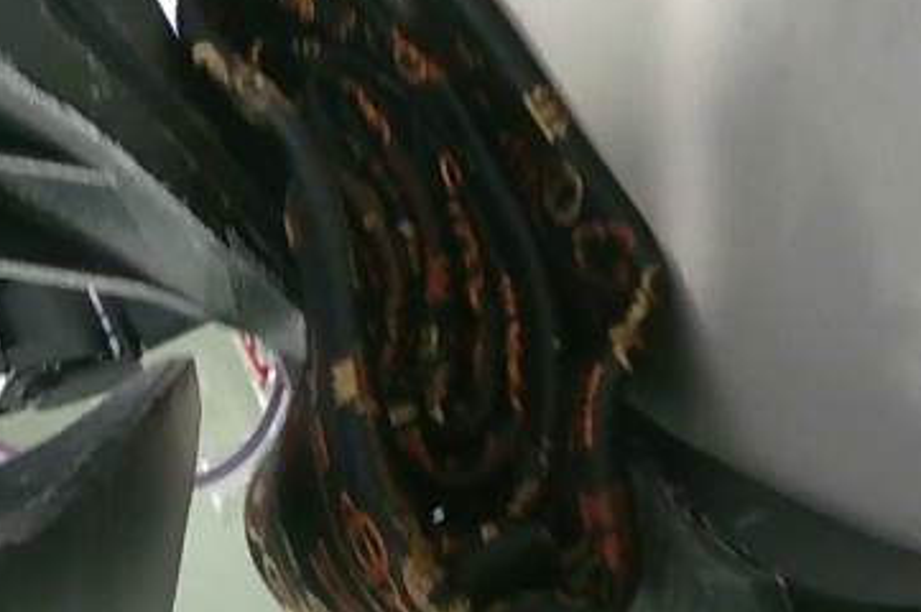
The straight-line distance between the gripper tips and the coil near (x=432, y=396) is 3.2 centimetres.
